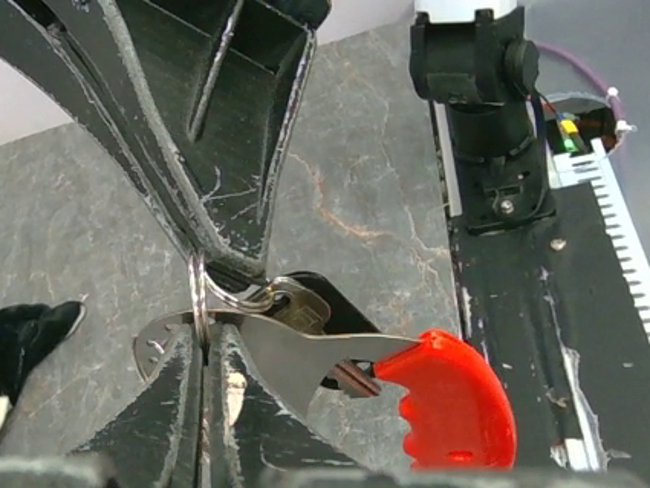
Prompt: Does the gap between the lens and point (594, 413) exceed 90 cm? True or false?
Response: false

Prompt: Please estimate how far point (149, 259) lies from point (640, 309). Roughly is fine. Tell me briefly.
Response: The actual distance between point (149, 259) and point (640, 309) is close to 44 cm.

Prompt: Answer this for the image: point (386, 279) closer to the camera than point (149, 259)? True or false?
Response: true

Prompt: What's nearer the camera in this picture, point (633, 419) or point (641, 240)? Tell me briefly.
Response: Between point (633, 419) and point (641, 240), the one more in the foreground is point (633, 419).

